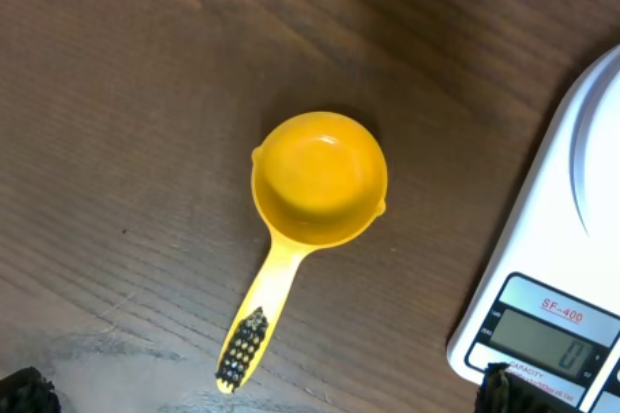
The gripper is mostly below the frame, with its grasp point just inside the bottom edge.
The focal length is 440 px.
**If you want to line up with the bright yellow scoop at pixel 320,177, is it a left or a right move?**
For the bright yellow scoop at pixel 320,177, it's right.

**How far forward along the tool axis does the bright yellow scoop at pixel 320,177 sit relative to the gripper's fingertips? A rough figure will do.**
That'd be 16 cm.

